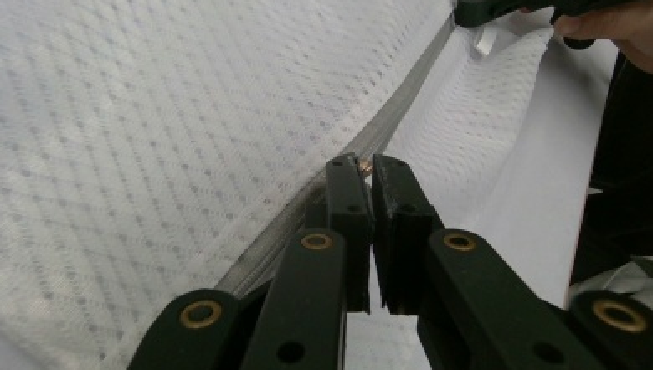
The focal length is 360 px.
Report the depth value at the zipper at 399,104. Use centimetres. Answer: 19
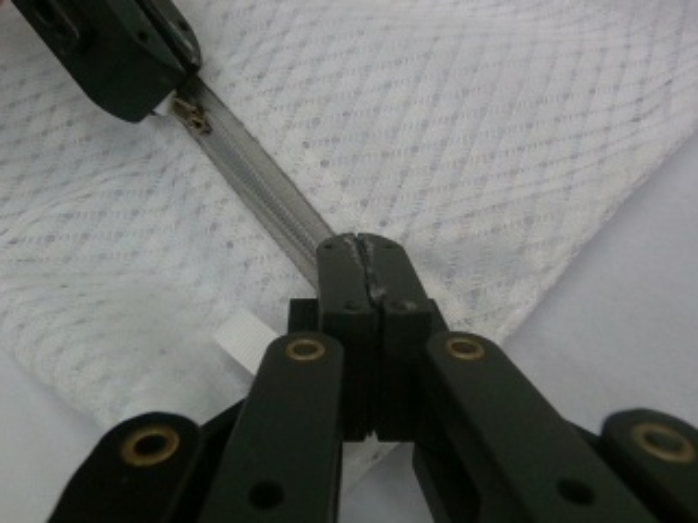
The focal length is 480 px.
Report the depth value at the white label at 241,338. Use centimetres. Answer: 9
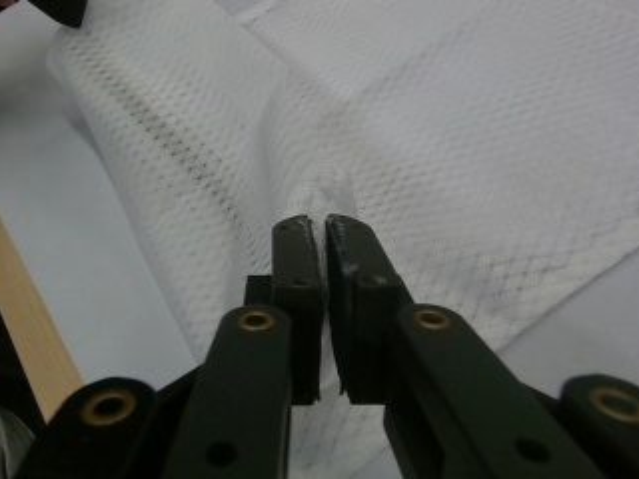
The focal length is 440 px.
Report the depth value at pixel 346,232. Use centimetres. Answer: 10
